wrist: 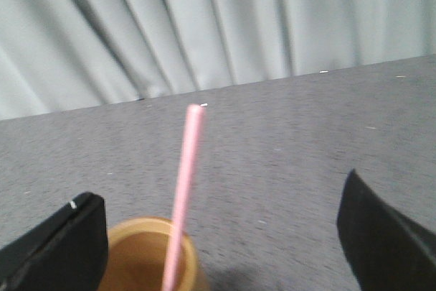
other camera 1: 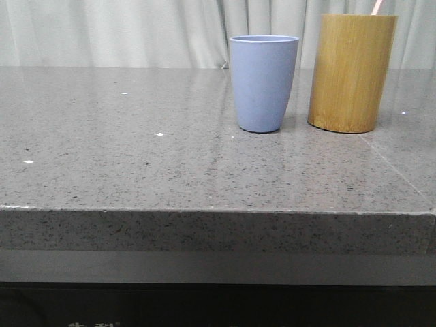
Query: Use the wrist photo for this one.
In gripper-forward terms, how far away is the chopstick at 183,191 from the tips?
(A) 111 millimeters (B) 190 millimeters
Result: (A)
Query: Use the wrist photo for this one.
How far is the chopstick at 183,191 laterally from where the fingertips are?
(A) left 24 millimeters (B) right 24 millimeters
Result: (A)
